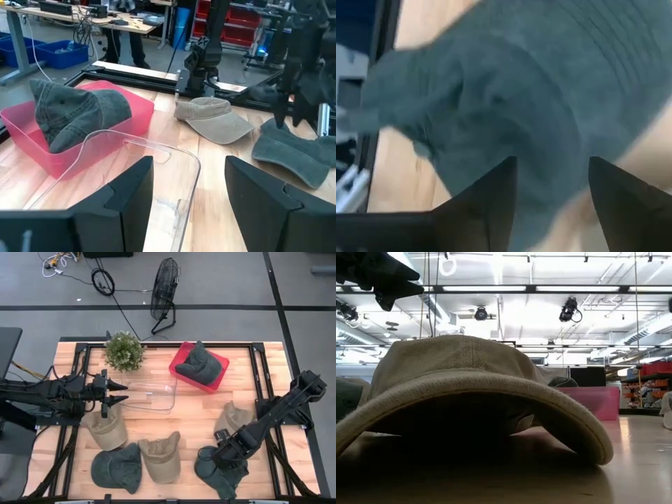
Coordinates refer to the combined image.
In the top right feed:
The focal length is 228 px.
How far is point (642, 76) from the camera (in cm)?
14.5
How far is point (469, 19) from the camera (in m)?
0.16
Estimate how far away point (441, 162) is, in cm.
18.0
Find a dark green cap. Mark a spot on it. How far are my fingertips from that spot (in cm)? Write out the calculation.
Where the fingertips would meet: at (556, 166), depth ≈ 10.9 cm
Dark green cap: at (542, 91), depth ≈ 14.3 cm
Forward = object depth - fingertip depth = 14.3 - 10.9 = 3.4 cm
Right of the fingertips ≈ -0.5 cm
Down from the fingertips ≈ -4.1 cm
Straight-line distance = √(forward² + right² + down²) = √(3.4² + (-0.5)² + (-4.1)²) = 5.3 cm
